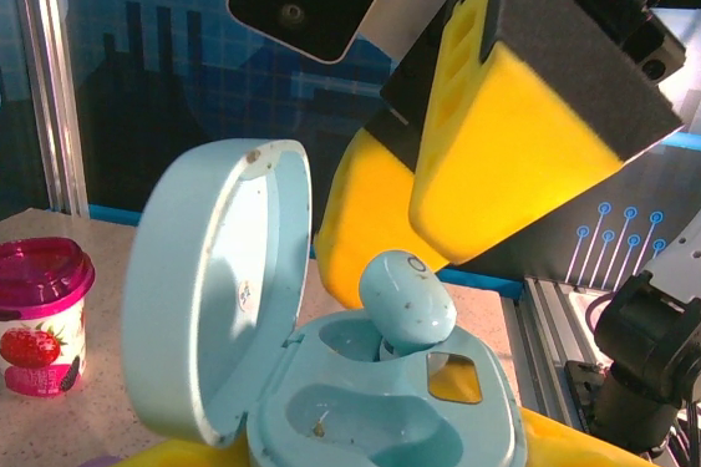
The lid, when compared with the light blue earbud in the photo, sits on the left.
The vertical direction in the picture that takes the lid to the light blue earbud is up.
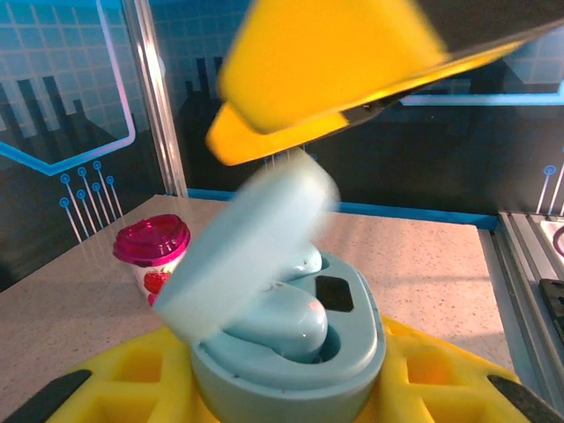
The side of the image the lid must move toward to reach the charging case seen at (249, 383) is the right.
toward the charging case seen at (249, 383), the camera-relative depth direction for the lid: closer
